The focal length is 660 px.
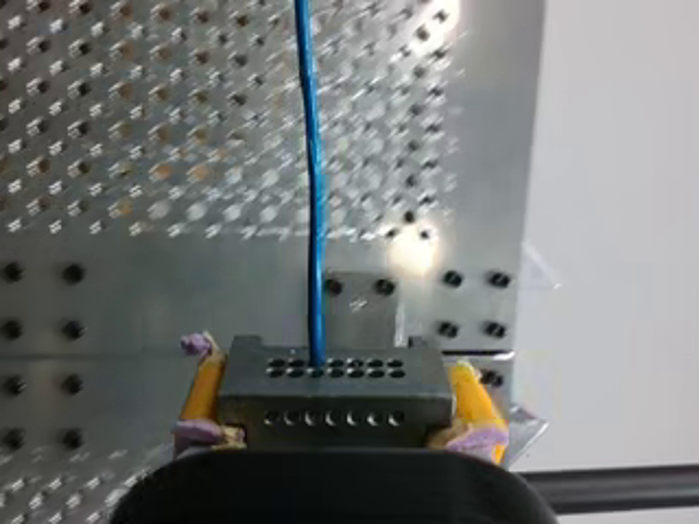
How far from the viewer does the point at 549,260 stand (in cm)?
42.1

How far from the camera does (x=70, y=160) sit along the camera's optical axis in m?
0.340

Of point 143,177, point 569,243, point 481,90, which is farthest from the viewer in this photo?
point 569,243

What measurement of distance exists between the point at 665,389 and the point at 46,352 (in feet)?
1.287

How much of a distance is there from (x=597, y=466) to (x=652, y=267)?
141mm

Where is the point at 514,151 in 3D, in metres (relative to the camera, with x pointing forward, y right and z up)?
(0.387, 0.095, 0.064)

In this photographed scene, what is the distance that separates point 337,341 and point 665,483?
0.269 meters

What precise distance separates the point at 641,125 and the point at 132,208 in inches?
12.33

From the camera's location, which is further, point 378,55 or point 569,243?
point 569,243

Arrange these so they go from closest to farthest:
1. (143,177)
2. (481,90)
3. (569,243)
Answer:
(143,177) → (481,90) → (569,243)

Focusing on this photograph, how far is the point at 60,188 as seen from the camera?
0.343m

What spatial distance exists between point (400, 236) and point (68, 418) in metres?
0.209

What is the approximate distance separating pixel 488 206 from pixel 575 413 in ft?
0.525

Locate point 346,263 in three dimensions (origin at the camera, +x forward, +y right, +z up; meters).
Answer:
(0.374, -0.002, -0.001)

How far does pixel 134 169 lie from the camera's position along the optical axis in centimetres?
34.7

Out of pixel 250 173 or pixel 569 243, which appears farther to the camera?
pixel 569 243

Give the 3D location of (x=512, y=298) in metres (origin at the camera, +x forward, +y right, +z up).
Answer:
(0.396, 0.097, -0.022)

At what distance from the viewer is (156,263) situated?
353 mm

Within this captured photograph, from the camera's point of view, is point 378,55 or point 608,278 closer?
point 378,55

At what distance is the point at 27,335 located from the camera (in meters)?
0.343

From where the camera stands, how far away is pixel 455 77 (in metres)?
0.376

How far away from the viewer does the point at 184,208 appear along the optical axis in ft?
1.160

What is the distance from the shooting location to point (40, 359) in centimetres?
34.6
